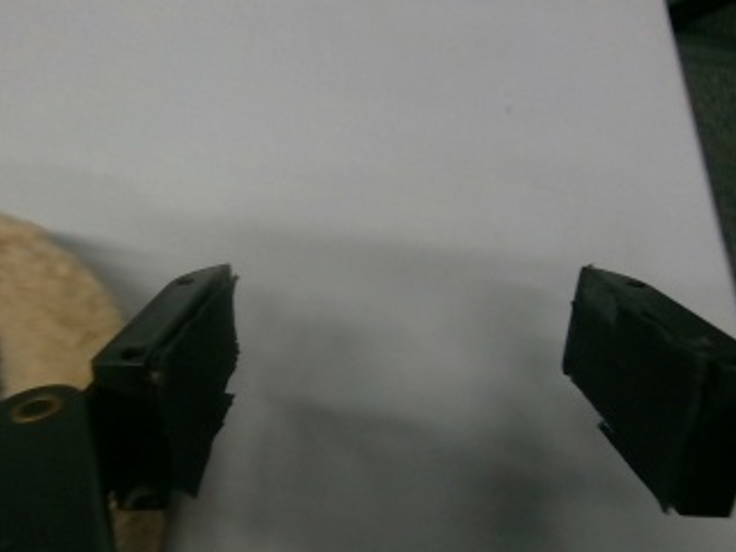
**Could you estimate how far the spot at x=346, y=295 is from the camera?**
Roughly 0.137 m

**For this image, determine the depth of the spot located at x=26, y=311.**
Roughly 0.093 m

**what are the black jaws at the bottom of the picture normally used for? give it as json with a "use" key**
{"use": "gripping and holding objects"}

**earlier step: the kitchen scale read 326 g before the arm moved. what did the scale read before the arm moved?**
326 g

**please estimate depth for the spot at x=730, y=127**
Roughly 1.107 m

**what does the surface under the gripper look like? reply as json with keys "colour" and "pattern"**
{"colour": "white", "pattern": "plain"}

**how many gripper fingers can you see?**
two fingers

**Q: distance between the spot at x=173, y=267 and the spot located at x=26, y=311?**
Roughly 0.048 m

